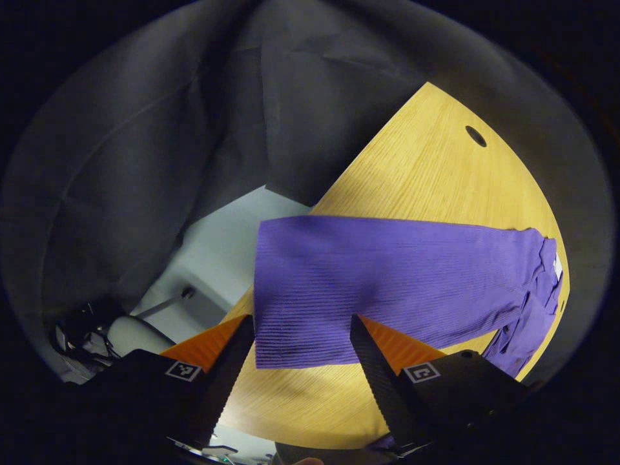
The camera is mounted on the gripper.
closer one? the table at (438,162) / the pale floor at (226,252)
the table
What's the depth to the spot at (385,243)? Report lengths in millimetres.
172 millimeters
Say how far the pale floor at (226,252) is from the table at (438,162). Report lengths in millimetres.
821 millimeters
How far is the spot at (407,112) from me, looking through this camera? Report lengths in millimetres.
245 millimeters
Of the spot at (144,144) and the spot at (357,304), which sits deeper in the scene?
the spot at (144,144)
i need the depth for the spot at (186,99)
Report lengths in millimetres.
284 millimeters
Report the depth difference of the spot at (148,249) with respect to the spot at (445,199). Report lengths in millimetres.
236 millimeters
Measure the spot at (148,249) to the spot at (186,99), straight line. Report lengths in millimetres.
449 millimeters
